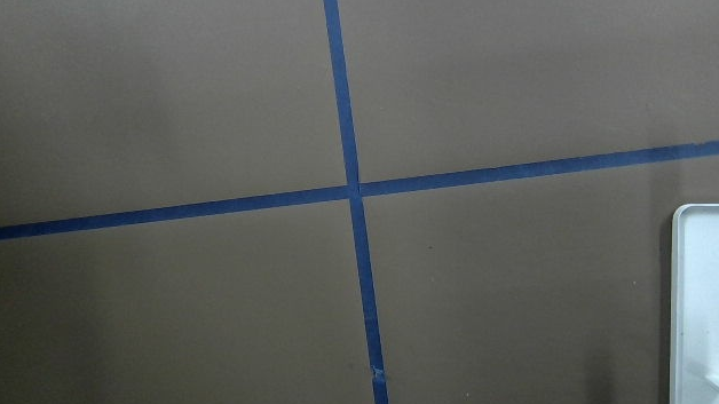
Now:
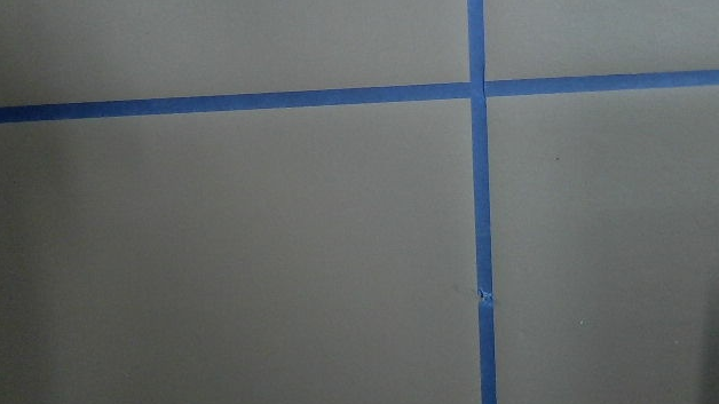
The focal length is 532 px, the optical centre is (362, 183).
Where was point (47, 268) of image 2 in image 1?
[18, 358]
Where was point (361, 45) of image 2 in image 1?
[252, 160]
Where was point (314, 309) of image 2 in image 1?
[231, 388]
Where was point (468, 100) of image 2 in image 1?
[347, 200]
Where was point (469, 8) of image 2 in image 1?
[341, 122]
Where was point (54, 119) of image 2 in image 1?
[17, 238]
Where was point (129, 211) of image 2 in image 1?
[78, 309]
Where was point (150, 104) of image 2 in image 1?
[88, 221]
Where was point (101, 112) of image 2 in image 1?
[51, 230]
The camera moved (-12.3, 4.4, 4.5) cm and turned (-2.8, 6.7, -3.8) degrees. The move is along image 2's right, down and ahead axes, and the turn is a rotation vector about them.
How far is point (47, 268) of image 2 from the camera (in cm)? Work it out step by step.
Same point in image 1: (18, 358)
Lens distortion: small
Corrected for the turn = (18, 358) rotated by (2.8, -6.7, 3.8) degrees = (-83, 317)
Parallax in x = -83 − 47 = -130 px
Pixels from centre = -83 − 362 = -445 px
Depth = (focal length × move right − pixels from centre × move ahead) ÷ parallax = (532 × (-12.3) − (-445) × 4.5) ÷ (-130) = (-6543.6 − (-2002.5)) ÷ (-130) = -4541.1 ÷ (-130) = 34.9 cm
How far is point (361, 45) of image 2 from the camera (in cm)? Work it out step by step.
Same point in image 1: (252, 160)
Lens distortion: small
Corrected for the turn = (252, 160) rotated by (2.8, -6.7, 3.8) degrees = (187, 123)
Parallax in x = 187 − 361 = -174 px
Pixels from centre = 187 − 362 = -175 px
Depth = (focal length × move right − pixels from centre × move ahead) ÷ parallax = (532 × (-12.3) − (-175) × 4.5) ÷ (-174) = (-6543.6 − (-787.5)) ÷ (-174) = -5756.1 ÷ (-174) = 33.1 cm
